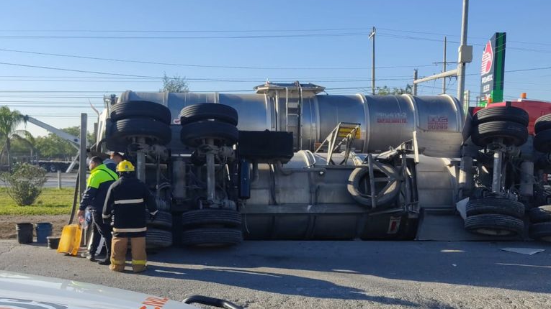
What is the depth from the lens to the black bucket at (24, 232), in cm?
910.9
